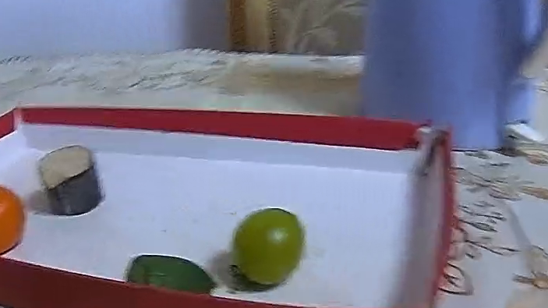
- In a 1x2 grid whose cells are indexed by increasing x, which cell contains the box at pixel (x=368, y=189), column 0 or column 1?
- column 1
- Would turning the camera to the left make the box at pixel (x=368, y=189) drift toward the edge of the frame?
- yes
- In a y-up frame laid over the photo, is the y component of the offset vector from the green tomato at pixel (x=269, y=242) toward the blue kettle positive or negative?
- positive
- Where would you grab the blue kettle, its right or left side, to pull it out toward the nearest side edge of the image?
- right
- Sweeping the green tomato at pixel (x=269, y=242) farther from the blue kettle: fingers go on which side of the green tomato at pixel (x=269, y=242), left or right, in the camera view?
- right
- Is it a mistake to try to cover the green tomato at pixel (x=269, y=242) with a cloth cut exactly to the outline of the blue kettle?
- no
